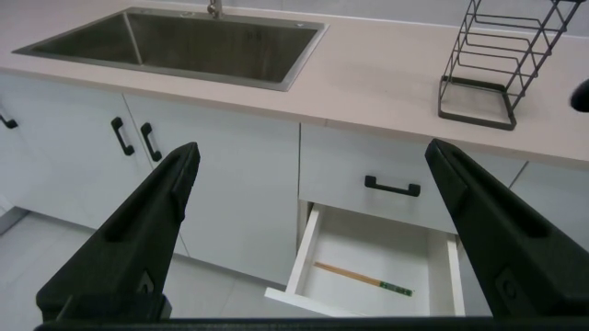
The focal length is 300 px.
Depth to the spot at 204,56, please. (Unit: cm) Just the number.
98.9
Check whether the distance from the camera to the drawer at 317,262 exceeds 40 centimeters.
yes
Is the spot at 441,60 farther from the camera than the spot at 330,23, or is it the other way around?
spot at 330,23
